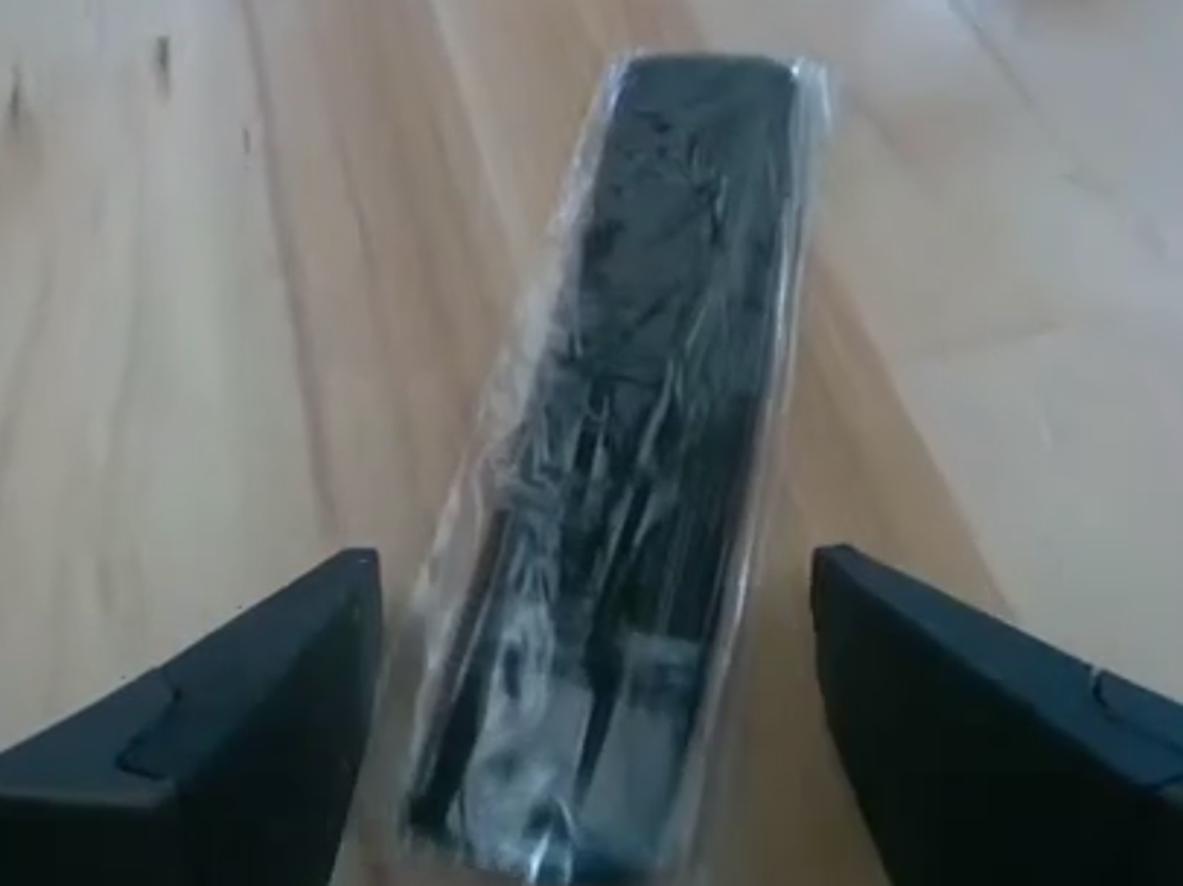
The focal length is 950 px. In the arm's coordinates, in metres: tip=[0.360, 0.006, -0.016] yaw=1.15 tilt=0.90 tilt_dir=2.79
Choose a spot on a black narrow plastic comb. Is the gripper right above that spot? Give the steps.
Black narrow plastic comb: pixel (607, 441)
Going straight down, the gripper lands at: (615, 584)
Gap right in the image ≈ 0.000 m
Gap up in the image ≈ 0.017 m
Image right, in the arm's axes = (cos(yaw), sin(yaw)) = (cos(1.15), sin(1.15)) = (0.408, 0.913)
Image up, in the arm's axes = (-sin(yaw), cos(yaw)) = (-0.913, 0.408)
Move = gap right × image right + gap up × image up = 0.000 × (0.408, 0.913) + 0.017 × (-0.913, 0.408) = (-0.016, 0.007) m
Target = tip + move = (0.360, 0.006) + (-0.016, 0.007) = (0.344, 0.013) m
Distance to move = √((-0.016)² + 0.007²) = 0.017 m
Lined up (within 0.02 m)? 0.017 < 0.02, so yes
